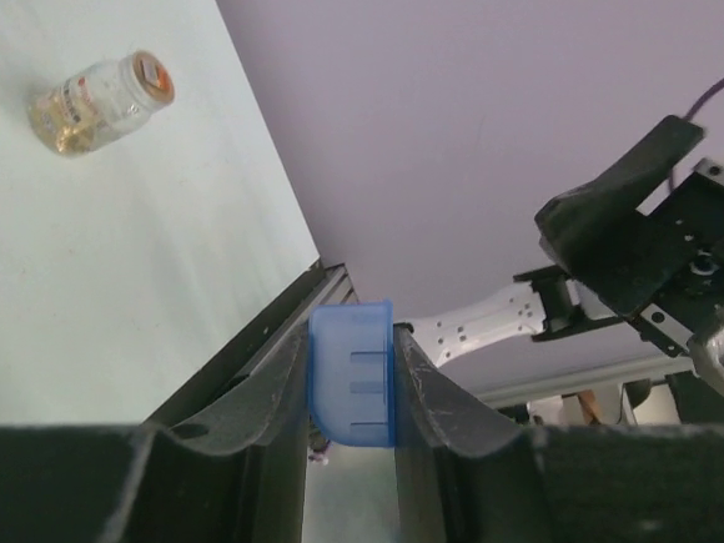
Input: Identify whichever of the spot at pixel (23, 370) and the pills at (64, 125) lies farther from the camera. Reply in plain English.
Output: Comparing the spot at pixel (23, 370) with the pills at (64, 125), the object at greater depth is the pills at (64, 125).
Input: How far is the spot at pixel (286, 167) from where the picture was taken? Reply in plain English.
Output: The depth at the spot at pixel (286, 167) is 0.819m.
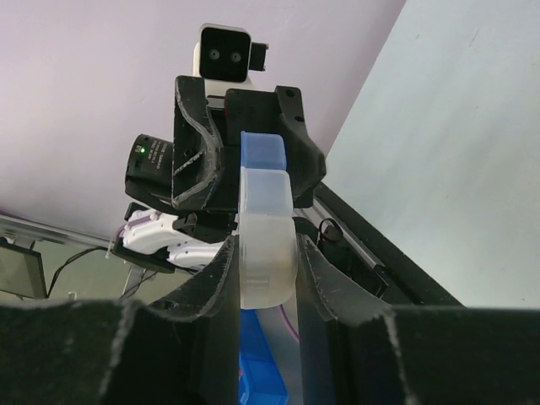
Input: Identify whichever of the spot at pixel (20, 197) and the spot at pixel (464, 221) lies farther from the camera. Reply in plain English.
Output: Comparing the spot at pixel (20, 197) with the spot at pixel (464, 221), the object at greater depth is the spot at pixel (20, 197).
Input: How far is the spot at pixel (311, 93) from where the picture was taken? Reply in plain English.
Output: The depth at the spot at pixel (311, 93) is 0.743m.
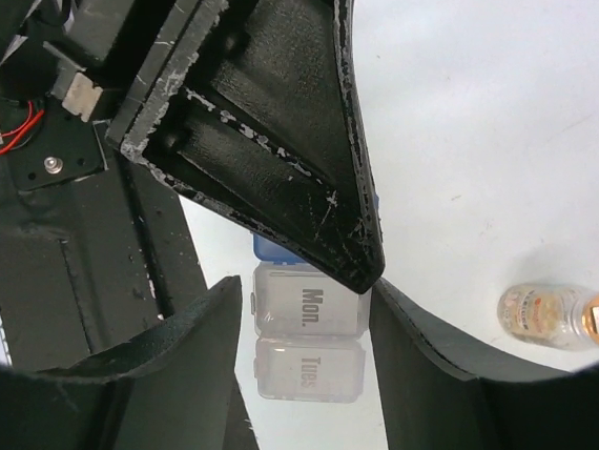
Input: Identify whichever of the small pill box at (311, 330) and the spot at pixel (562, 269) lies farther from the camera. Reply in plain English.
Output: Comparing the small pill box at (311, 330) with the spot at pixel (562, 269), the object at greater depth is the spot at pixel (562, 269).
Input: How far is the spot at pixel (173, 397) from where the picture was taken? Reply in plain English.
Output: The depth at the spot at pixel (173, 397) is 0.074m.
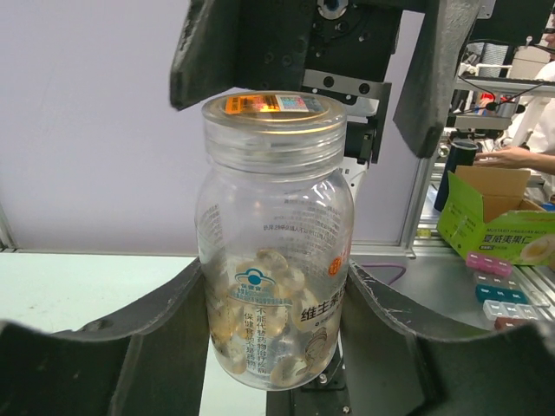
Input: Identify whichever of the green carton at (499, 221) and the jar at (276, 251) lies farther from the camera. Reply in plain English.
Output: Comparing the green carton at (499, 221) with the jar at (276, 251), the object at greater depth is the green carton.
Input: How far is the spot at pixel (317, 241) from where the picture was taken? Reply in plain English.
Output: The depth at the spot at pixel (317, 241) is 0.101m.
